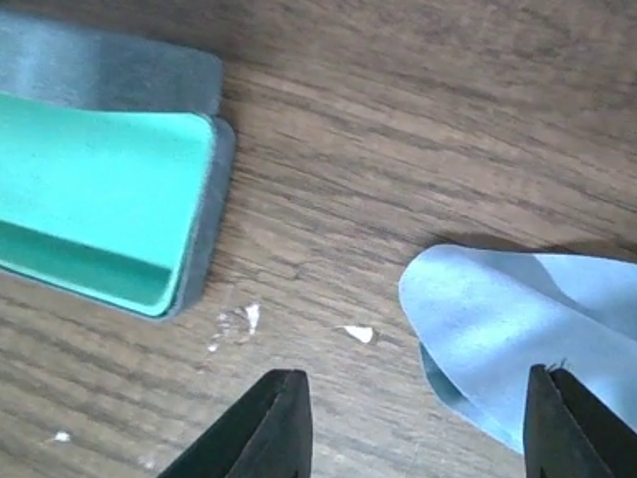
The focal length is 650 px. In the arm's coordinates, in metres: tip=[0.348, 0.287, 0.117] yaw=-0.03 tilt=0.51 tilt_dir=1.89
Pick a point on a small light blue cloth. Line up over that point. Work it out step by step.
Small light blue cloth: pixel (492, 315)
Spot straight below the gripper: (474, 310)
Gap right in the picture ≈ 0.005 m
Gap up in the picture ≈ -0.002 m
Picture right, in the arm's axes = (cos(yaw), sin(yaw)) = (cos(-0.03), sin(-0.03)) = (1.000, -0.030)
Picture up, in the arm's axes = (-sin(yaw), cos(yaw)) = (0.030, 1.000)
Move = gap right × picture right + gap up × picture up = 0.005 × (1.000, -0.030) + (-0.002) × (0.030, 1.000) = (0.005, -0.002) m
Goal = tip + move = (0.348, 0.287) + (0.005, -0.002) = (0.353, 0.285) m
Length of the move = √(0.005² + (-0.002)²) = 0.005 m
Lined up to begin with (within 0.02 m)? 0.005 < 0.02, so yes
